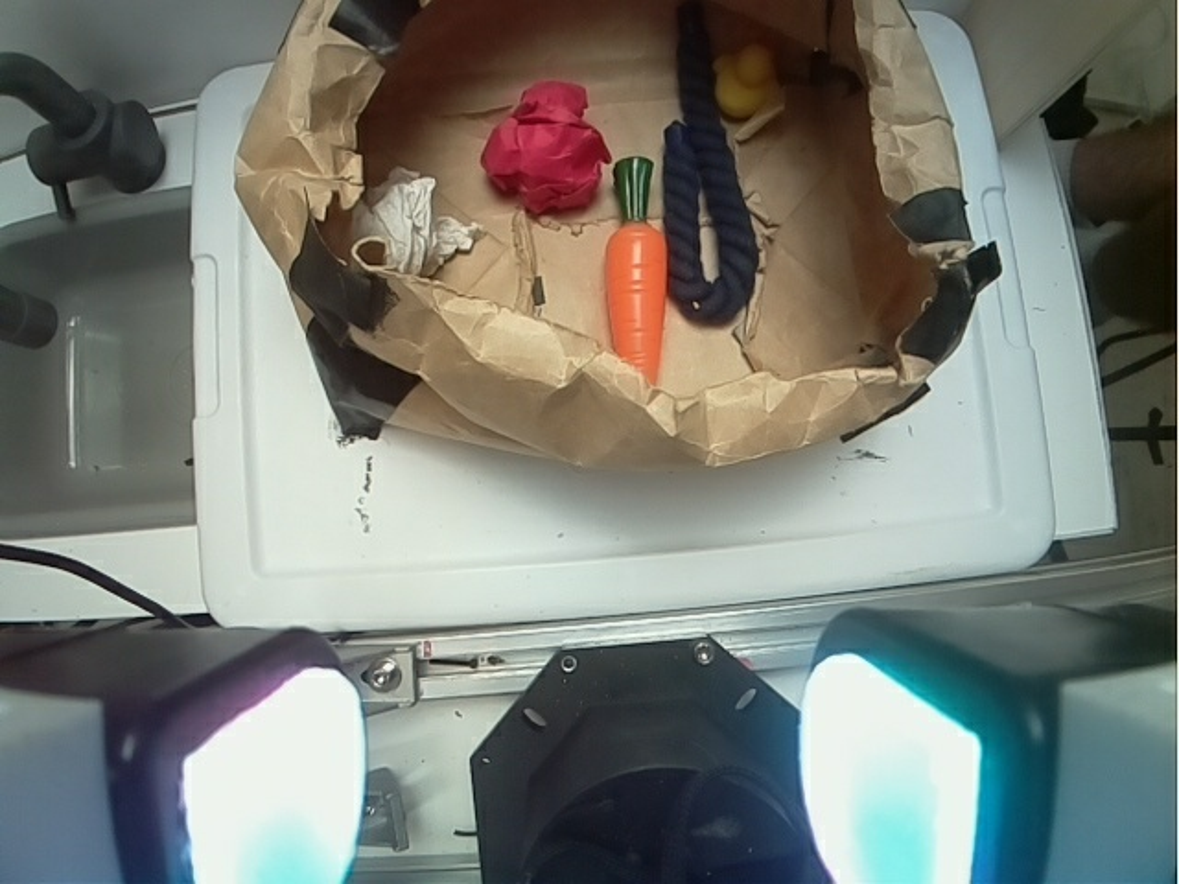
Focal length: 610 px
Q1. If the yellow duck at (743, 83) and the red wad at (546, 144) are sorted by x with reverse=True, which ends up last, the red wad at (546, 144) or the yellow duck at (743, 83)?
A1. the red wad

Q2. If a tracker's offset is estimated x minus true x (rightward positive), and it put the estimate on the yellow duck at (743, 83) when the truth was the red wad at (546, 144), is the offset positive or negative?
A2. positive

